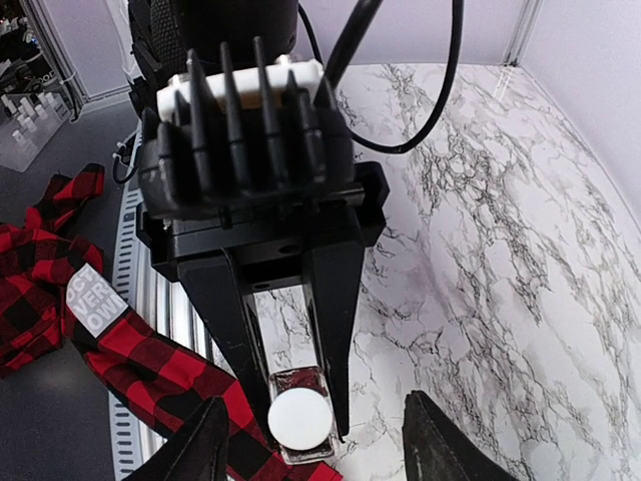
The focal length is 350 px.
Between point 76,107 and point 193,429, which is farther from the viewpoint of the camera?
point 76,107

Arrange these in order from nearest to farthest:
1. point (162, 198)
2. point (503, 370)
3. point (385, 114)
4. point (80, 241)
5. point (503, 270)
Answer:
point (162, 198)
point (503, 370)
point (80, 241)
point (503, 270)
point (385, 114)

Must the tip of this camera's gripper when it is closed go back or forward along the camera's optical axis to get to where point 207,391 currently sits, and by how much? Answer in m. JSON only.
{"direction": "forward", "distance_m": 0.200}

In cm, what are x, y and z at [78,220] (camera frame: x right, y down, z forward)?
(-35.4, -2.5, 44.2)

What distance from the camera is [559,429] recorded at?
28.6 cm

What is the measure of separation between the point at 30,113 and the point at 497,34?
104.4 centimetres

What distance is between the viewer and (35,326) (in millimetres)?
324

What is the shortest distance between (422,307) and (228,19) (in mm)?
344

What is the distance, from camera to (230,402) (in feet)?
0.939

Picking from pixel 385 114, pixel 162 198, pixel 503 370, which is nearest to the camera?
pixel 162 198

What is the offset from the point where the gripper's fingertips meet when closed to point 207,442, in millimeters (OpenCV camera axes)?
(-28, 0, -19)

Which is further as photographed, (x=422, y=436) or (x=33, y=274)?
(x=33, y=274)

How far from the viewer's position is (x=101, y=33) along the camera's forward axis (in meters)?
0.496

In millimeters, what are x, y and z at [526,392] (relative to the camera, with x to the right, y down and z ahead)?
(243, 175, 313)

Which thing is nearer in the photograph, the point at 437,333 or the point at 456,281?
the point at 437,333

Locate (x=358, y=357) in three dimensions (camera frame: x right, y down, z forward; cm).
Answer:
(4.8, 12.5, 34.5)

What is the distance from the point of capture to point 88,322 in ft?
0.975

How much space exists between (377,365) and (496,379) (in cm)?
14.0

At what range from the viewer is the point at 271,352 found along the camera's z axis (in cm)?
34.8

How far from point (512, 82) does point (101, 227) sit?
0.826 meters

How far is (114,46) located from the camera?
1.733 ft

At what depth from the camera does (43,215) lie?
412 mm

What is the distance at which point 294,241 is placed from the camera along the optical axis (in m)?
0.119

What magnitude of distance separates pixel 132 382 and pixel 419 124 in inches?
21.15

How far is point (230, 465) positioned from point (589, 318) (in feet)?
1.519

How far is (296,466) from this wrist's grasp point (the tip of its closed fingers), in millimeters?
212

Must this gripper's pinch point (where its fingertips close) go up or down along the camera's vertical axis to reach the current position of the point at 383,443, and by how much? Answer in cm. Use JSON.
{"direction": "down", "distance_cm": 15.3}
